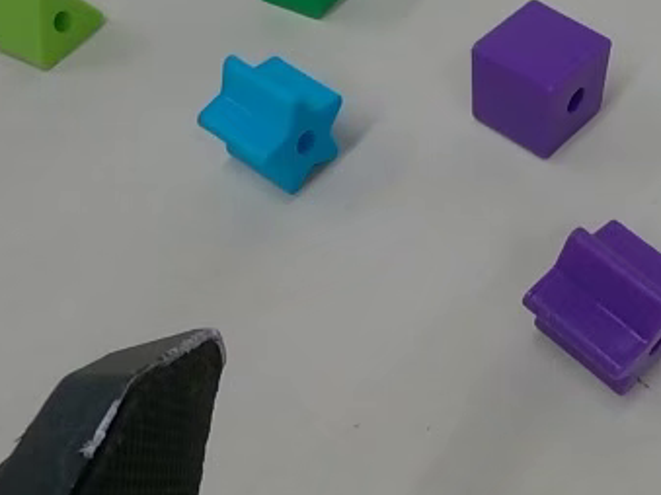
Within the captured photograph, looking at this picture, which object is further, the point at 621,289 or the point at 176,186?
the point at 176,186

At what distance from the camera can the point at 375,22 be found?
269 mm

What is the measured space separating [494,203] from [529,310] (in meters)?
0.04

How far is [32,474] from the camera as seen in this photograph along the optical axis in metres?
0.07

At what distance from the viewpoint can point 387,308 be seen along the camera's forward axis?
0.20 m

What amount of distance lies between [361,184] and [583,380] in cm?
8.7

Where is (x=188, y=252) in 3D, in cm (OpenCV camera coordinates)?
(-4.0, 0.2, 22.1)

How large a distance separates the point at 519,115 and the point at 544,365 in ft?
0.25

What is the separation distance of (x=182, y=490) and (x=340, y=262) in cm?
12.7

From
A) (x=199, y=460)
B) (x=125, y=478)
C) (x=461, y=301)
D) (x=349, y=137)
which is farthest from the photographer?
(x=349, y=137)

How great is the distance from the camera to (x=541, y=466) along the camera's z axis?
0.16 metres

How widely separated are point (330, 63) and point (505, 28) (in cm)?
6.7

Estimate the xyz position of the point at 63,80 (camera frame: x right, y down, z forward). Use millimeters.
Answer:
(-92, -58, 279)

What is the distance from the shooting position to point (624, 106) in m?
0.23

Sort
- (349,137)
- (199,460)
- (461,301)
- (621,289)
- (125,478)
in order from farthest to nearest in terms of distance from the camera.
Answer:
(349,137), (461,301), (621,289), (199,460), (125,478)

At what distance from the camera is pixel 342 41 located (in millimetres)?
265

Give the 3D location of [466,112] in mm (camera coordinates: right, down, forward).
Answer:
(42, -42, 235)

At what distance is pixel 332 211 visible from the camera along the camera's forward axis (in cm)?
22.0

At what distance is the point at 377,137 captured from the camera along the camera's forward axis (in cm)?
23.5

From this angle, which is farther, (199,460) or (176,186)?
(176,186)

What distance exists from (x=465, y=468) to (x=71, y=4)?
8.43 inches

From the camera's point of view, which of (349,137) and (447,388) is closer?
(447,388)

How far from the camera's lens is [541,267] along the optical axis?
0.643 feet
